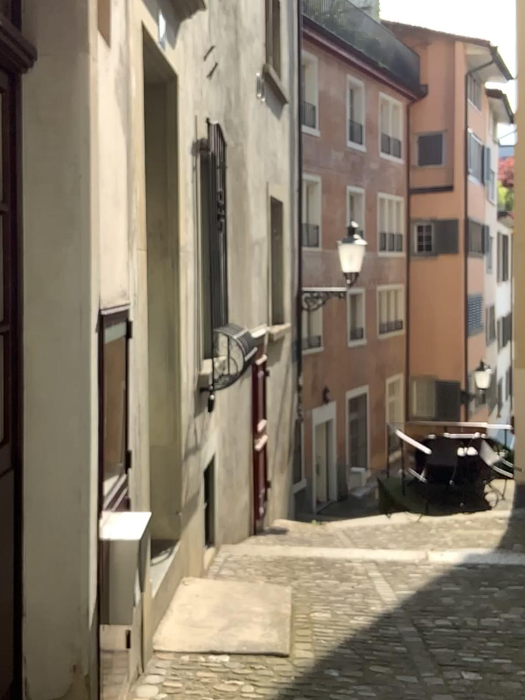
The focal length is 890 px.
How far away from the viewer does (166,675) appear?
3903 millimetres

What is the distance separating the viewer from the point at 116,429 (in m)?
3.58

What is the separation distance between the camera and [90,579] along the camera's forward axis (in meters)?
2.97

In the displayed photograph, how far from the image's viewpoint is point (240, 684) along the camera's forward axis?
12.5ft

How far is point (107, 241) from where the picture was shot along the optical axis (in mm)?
3097

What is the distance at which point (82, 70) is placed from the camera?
2865 mm

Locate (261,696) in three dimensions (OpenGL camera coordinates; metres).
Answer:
(-0.01, -1.40, -3.69)

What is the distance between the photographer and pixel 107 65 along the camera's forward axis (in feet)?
10.2

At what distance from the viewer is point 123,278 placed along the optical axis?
10.8 feet

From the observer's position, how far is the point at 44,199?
2771 millimetres
